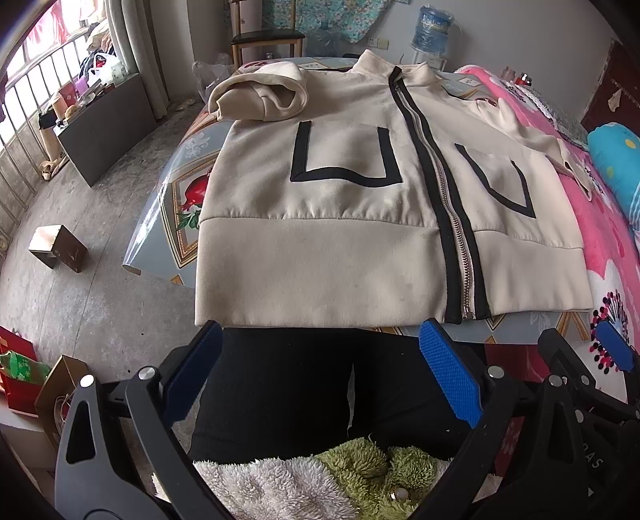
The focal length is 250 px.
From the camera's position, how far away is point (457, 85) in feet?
1.62

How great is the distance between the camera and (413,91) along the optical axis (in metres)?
0.40

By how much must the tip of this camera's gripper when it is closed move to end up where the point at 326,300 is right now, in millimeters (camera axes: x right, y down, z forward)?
(3, 0, 56)

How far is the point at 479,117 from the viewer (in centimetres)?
37.9

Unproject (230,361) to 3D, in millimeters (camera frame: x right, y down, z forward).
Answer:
(-100, 116, 236)

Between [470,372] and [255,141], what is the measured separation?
0.30m

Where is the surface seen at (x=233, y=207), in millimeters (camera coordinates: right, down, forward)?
(-80, -43, 208)

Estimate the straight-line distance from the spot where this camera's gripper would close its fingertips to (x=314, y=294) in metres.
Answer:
0.06

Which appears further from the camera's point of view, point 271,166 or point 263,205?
point 271,166

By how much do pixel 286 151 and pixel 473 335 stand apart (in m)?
0.28

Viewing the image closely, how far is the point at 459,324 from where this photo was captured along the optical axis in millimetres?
183

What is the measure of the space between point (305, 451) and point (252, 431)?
5.8 centimetres

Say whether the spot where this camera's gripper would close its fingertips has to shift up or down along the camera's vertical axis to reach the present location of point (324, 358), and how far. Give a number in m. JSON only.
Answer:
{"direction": "down", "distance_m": 0.081}

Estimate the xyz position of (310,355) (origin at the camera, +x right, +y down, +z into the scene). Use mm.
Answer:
(-13, 110, 253)

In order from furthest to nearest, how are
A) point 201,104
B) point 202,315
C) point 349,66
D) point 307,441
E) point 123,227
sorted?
point 201,104, point 123,227, point 349,66, point 307,441, point 202,315

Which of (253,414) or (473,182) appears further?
(473,182)

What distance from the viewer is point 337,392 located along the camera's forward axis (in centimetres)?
25.0

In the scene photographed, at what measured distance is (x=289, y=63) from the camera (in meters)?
0.36

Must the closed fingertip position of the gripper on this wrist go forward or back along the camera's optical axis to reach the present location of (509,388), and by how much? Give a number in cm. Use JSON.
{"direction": "back", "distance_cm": 7.7}

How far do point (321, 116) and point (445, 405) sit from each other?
39.1 centimetres

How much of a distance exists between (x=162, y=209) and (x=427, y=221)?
0.27 meters

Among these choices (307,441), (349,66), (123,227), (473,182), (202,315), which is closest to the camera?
(202,315)

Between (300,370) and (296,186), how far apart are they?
0.19m

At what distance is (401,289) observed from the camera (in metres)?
0.19

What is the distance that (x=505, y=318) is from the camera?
188 millimetres

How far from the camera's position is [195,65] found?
1.00m

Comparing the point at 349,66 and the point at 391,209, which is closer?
the point at 391,209
